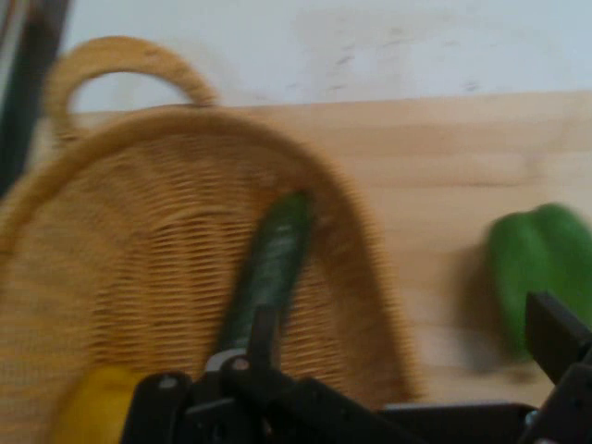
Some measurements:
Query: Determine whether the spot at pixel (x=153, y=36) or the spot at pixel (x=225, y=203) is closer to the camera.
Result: spot at pixel (x=225, y=203)
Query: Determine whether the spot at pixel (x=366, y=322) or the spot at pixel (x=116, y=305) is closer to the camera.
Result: spot at pixel (x=366, y=322)
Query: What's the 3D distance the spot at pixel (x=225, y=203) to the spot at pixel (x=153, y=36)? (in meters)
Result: 0.181
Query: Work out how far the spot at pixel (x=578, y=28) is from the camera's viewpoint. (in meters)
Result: 0.404
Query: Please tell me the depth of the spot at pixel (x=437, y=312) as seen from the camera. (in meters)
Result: 0.353
